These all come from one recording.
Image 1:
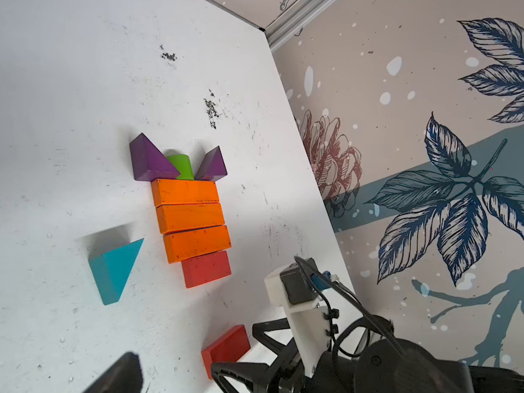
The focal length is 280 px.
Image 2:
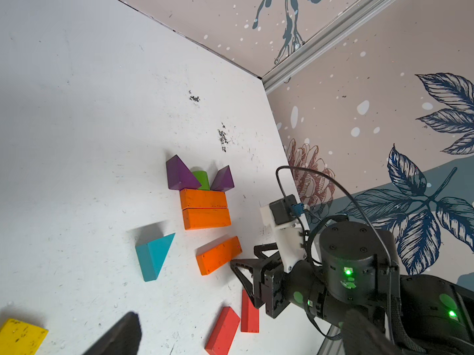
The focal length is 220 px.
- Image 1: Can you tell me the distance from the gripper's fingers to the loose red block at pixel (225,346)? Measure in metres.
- About 0.262 m
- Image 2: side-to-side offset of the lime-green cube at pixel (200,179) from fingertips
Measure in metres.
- 0.066 m to the left
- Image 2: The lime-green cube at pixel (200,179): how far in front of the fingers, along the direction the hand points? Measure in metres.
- About 0.281 m
